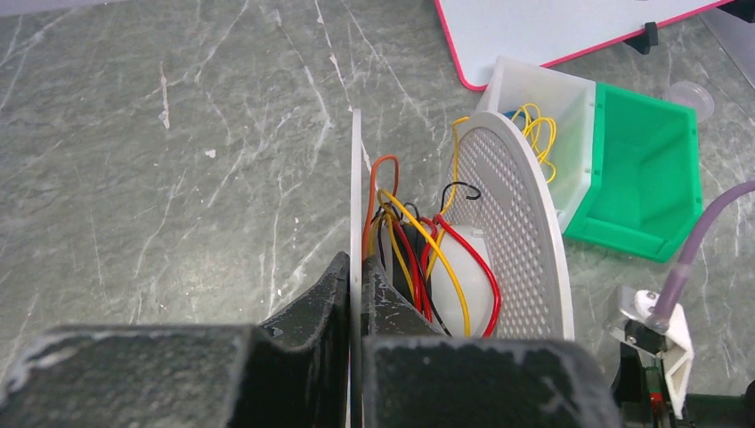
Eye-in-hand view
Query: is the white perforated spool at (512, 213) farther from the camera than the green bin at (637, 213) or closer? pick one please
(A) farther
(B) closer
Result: B
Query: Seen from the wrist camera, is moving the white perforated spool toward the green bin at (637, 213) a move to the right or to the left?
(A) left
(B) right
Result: B
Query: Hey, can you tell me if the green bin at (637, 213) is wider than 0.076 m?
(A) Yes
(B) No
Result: A
